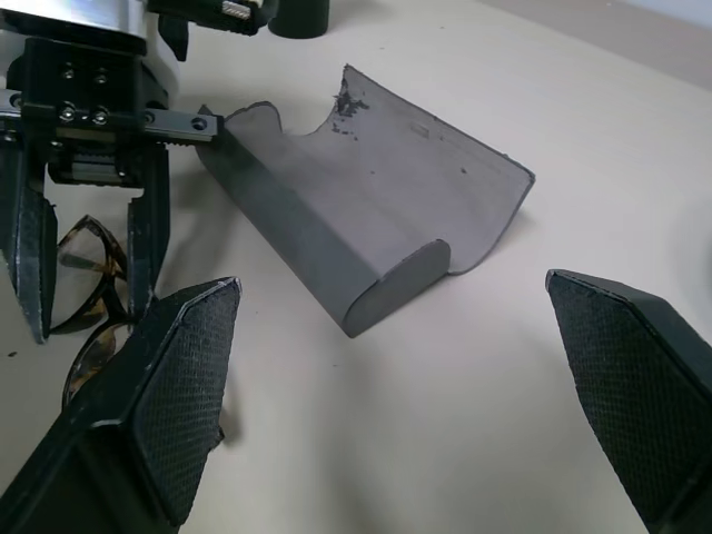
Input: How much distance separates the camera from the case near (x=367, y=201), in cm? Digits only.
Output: 24.5
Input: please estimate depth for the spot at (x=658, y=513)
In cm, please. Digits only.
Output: 6.6
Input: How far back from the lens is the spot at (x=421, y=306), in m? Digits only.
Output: 0.197
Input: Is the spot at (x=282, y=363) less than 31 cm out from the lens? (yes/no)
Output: Yes
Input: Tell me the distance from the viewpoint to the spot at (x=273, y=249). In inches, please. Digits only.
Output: 8.6
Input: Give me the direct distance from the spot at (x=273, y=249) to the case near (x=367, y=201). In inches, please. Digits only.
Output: 2.4
